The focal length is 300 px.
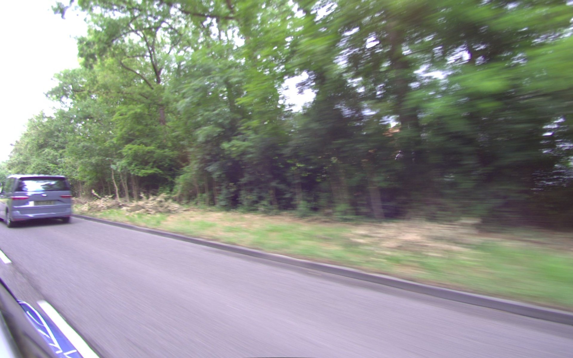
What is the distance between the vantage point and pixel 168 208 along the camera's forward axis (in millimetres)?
12186

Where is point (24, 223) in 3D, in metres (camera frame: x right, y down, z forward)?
(-8.07, 1.39, 9.31)

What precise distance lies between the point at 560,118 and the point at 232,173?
10.7 meters

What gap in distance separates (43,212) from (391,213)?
10.8 metres

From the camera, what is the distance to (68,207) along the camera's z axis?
10.2 meters

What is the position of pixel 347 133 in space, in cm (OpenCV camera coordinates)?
(183, -122, 838)

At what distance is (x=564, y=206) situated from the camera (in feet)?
19.1

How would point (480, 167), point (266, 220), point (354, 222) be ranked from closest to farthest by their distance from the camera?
1. point (480, 167)
2. point (354, 222)
3. point (266, 220)

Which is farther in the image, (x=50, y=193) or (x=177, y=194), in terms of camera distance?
(x=177, y=194)

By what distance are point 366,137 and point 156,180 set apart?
16688mm

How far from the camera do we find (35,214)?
9532mm

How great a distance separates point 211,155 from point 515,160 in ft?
36.7

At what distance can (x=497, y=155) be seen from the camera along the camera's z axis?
677cm

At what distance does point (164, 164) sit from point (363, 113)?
14.3 metres

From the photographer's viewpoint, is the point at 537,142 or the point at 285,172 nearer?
the point at 537,142

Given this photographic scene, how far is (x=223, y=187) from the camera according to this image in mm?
14765

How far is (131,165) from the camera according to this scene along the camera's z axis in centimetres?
1679

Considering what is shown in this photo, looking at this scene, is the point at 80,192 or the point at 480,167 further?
the point at 80,192

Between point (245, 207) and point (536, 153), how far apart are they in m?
9.96

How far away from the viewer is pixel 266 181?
42.1 ft

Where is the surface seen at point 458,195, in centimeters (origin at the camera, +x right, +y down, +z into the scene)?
(392, 38, 659)

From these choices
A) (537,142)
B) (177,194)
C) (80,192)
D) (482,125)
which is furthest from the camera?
(177,194)

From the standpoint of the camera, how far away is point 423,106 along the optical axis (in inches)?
258
